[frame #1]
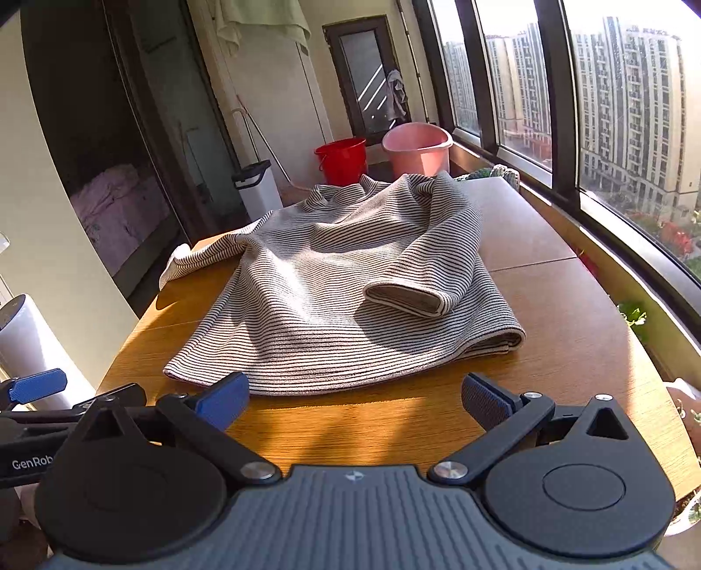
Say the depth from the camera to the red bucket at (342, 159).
1895 mm or so.
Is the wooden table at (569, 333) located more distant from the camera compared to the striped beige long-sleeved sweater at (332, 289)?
No.
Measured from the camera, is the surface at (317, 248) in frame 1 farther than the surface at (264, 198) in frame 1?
No.
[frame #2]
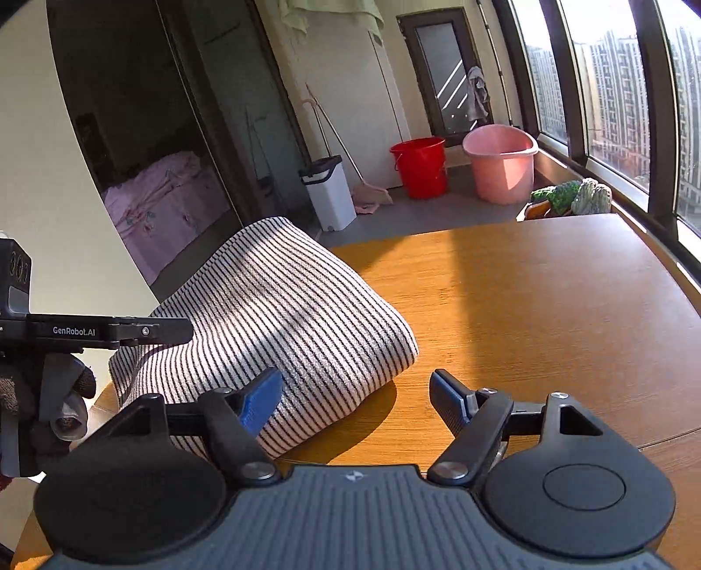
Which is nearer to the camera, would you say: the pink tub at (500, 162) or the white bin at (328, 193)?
The pink tub, by the look of it.
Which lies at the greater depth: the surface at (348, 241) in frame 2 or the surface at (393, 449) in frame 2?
The surface at (348, 241) in frame 2.
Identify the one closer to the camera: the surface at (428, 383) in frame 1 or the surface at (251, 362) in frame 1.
The surface at (428, 383) in frame 1.
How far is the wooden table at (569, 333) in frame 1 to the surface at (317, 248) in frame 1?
Around 316 mm.
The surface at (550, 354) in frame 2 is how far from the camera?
Roughly 178 mm.
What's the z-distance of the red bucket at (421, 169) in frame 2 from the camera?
Roughly 1753 mm from the viewpoint.
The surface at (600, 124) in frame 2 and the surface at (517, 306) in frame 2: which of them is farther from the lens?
It would be the surface at (600, 124) in frame 2.
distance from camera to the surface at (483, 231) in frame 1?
The depth is 381 mm.
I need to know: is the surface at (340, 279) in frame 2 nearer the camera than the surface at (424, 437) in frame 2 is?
No.
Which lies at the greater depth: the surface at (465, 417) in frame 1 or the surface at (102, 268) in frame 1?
I think the surface at (102, 268) in frame 1.
